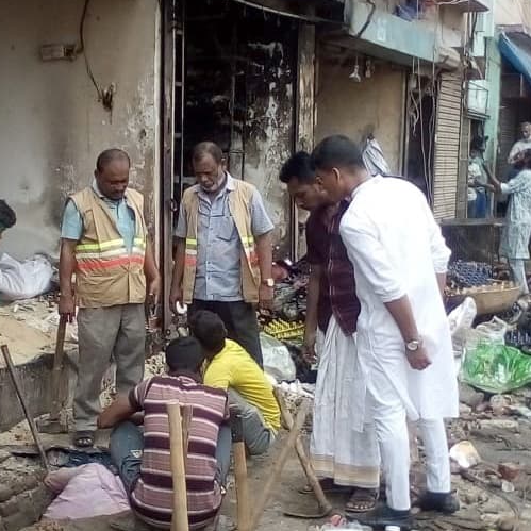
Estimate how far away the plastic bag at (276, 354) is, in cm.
761.7
